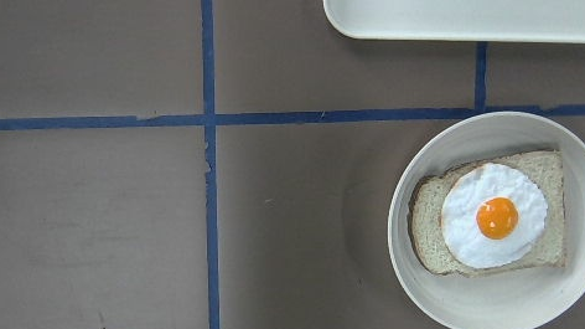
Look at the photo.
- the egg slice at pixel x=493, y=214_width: 9.2cm
